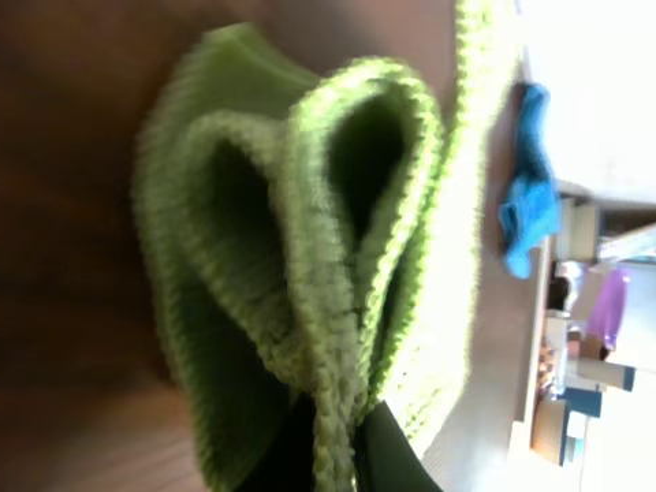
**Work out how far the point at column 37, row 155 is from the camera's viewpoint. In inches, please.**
about 3.0 inches

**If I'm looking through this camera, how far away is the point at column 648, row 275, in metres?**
about 2.487 metres

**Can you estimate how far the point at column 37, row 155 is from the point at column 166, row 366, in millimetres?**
about 54 millimetres

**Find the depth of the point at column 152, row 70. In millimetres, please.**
about 94 millimetres

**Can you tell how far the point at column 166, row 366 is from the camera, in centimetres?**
about 10.4 centimetres

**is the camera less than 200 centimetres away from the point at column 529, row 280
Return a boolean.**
true

